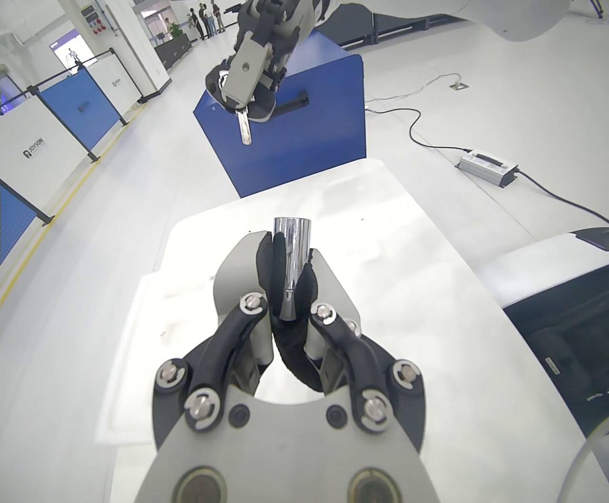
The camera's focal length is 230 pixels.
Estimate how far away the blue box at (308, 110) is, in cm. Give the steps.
Real size ≈ 41.1 cm
Opposite edges: (218, 159), (363, 81)
Apparent size = √((363 - 218)² + (159 - 81)²) = 165 px
Distance = focal length × real size / apparent size = 230 × 41.1 / 165 = 57.3 cm
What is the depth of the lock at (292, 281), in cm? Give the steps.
Real size ≈ 5.0 cm
Opposite edges: (292, 217), (292, 320)
Apparent size = 320 - 217 = 103 px
Distance = focal length × real size / apparent size = 230 × 5.0 / 103 = 11.2 cm
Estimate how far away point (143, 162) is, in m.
2.79
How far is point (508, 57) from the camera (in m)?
2.04
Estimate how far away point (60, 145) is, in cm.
291.3
